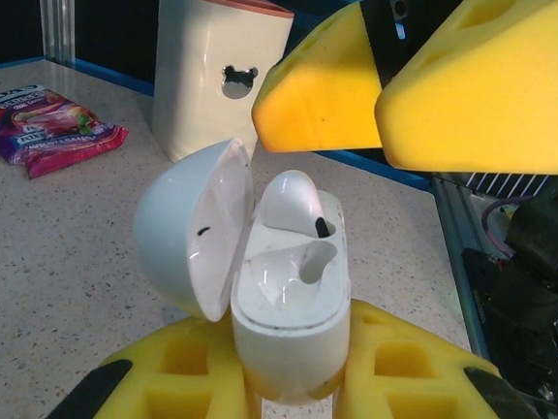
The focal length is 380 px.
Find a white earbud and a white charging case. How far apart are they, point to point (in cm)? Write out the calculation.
White earbud: pixel (293, 208), depth ≈ 7.9 cm
White charging case: pixel (210, 254), depth ≈ 6.5 cm
Offset in the image plane ≈ 1.6 cm
Depth offset = 7.9 - 6.5 = 1.4 cm
Distance = √(offset in the image plane² + depth offset²) = √(1.6² + 1.4²) = 2.1 cm
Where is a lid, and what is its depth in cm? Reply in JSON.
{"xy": [191, 224], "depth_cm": 5.8}
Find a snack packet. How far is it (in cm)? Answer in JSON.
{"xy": [34, 127], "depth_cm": 39.9}
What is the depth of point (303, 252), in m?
0.073
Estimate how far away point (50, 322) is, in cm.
26.0
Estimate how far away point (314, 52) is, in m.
0.129
